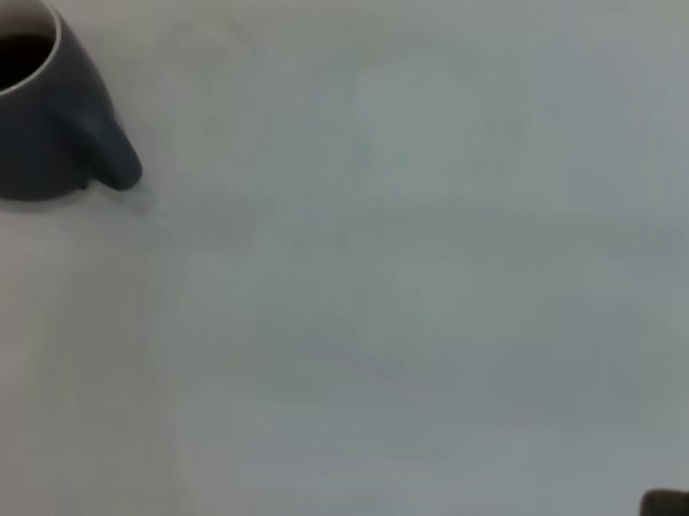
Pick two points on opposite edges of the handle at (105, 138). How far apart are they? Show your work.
Actual span: about 2.4 cm
Endpoints: (81, 152), (122, 129)
Span in the image = sqrt((122 - 81)^2 + (152 - 129)^2) = 47 px
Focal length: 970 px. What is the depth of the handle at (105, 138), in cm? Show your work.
Depth = focal length * actual span / span in the image = 970 * 2.4 / 47 = 49.5 cm
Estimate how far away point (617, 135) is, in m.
0.574
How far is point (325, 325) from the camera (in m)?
0.510
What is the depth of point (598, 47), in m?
0.604
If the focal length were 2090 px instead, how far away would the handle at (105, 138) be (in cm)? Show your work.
Depth = focal length * actual span / span in the image = 2090 * 2.4 / 47 = 106.7 cm
